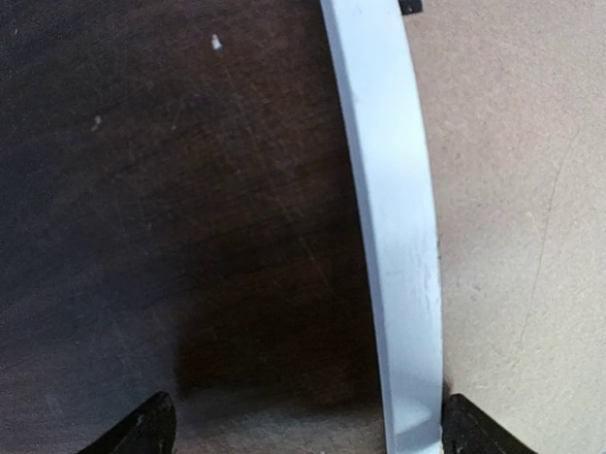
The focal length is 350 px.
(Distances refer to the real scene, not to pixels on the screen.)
The spot at pixel (x=281, y=67) and the spot at pixel (x=479, y=382) sit about 10.8 cm from each other.
The z-distance from the camera to the spot at pixel (x=543, y=349) is 9.1 cm.
The depth of the spot at pixel (x=479, y=382) is 9.2 cm.
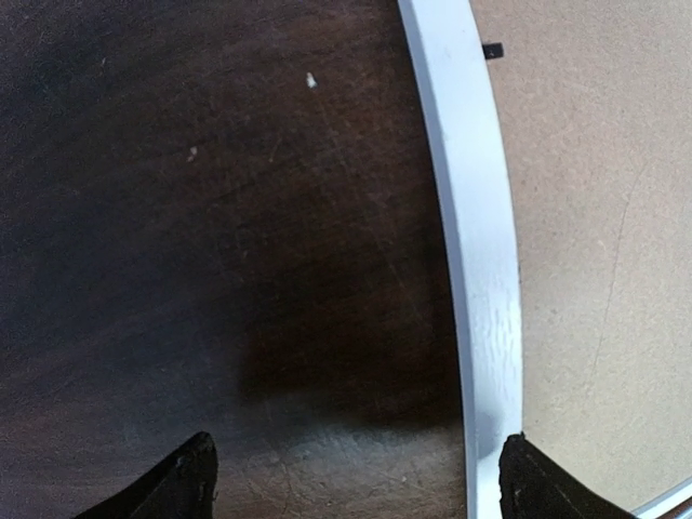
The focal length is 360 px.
The spot at pixel (x=582, y=349) and the spot at pixel (x=591, y=221) sit about 4.0 cm from each other.
The z-distance from the camera to the spot at pixel (x=149, y=349) is 10.5 cm.
The depth of the spot at pixel (x=582, y=349) is 9.8 cm.
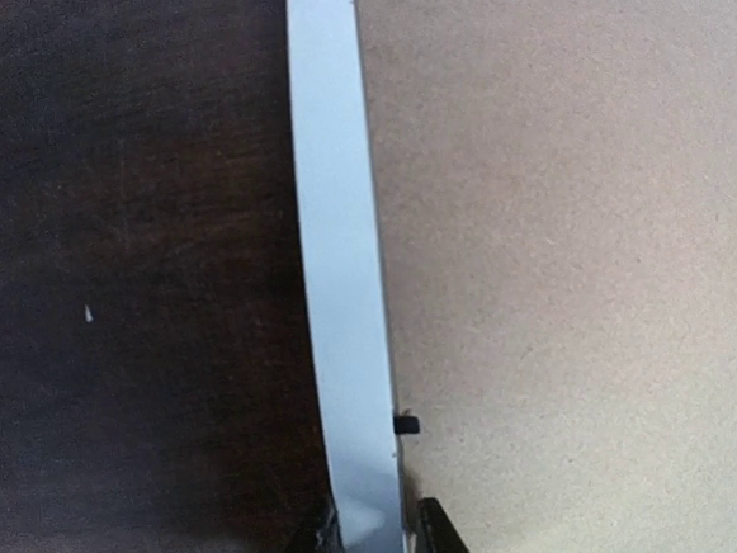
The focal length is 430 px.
The spot at pixel (x=355, y=505) and the spot at pixel (x=626, y=543) sit about 10.3 cm from each other.
The z-distance from the camera to the spot at pixel (x=355, y=505) is 8.6 cm.
The depth of the spot at pixel (x=626, y=543) is 10.9 cm.
